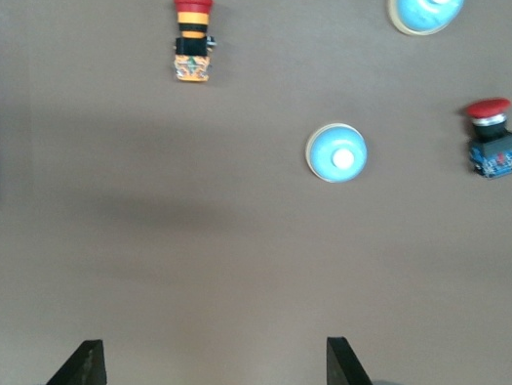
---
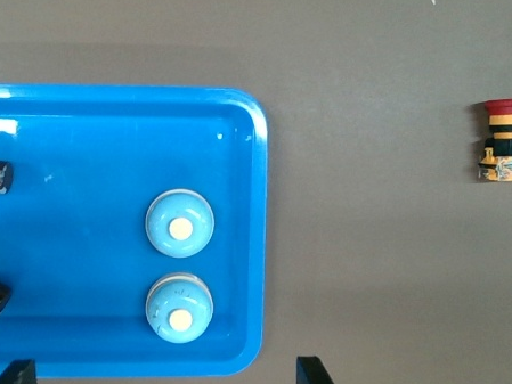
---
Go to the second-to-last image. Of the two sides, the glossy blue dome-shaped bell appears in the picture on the right.
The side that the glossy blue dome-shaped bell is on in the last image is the left.
